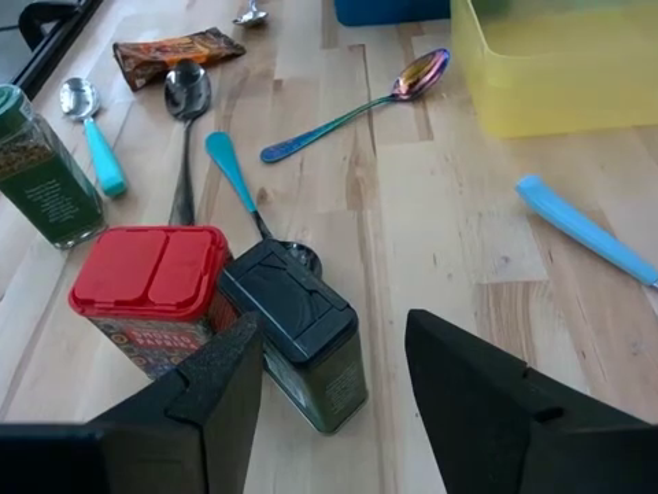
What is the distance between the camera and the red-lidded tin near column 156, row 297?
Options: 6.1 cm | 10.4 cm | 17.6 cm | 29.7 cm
17.6 cm
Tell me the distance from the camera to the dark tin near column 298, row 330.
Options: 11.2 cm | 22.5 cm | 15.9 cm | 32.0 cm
15.9 cm
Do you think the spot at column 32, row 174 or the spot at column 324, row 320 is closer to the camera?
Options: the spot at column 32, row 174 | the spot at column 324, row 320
the spot at column 324, row 320
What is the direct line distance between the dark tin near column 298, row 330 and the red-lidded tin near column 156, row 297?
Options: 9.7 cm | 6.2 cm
6.2 cm
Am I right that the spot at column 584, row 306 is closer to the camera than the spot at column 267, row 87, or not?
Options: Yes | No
Yes
